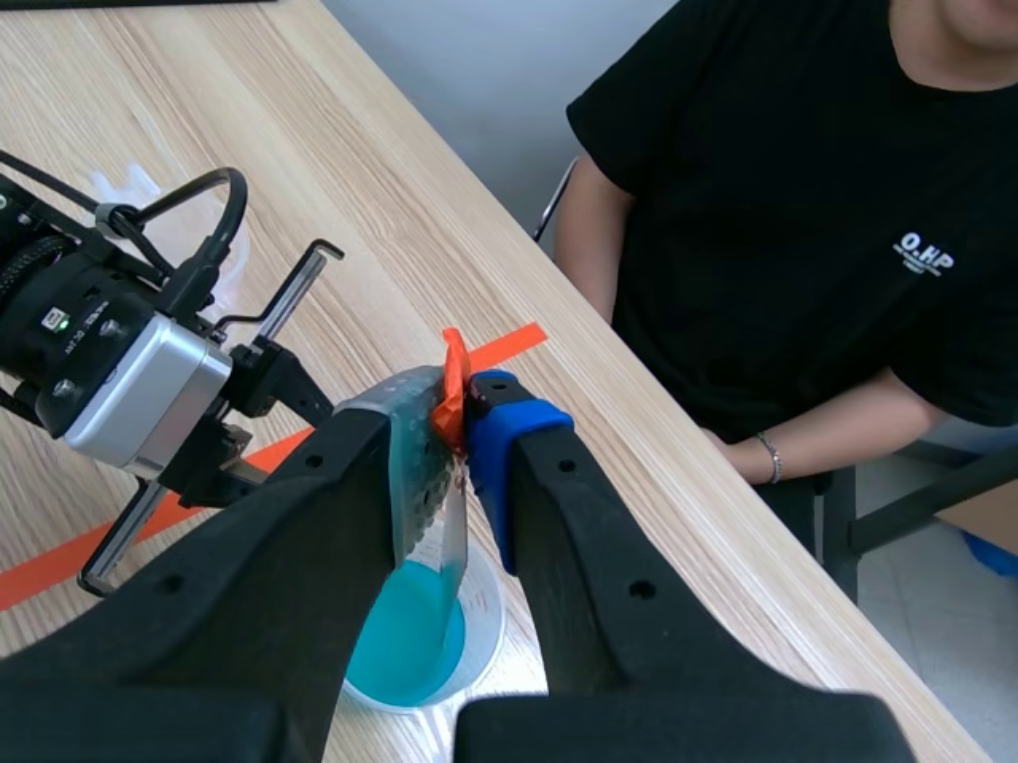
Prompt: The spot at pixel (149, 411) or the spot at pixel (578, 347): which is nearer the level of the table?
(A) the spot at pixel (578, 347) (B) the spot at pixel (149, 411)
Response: (A)

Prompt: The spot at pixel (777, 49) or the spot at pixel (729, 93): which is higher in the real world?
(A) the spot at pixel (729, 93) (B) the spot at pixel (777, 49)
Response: (B)

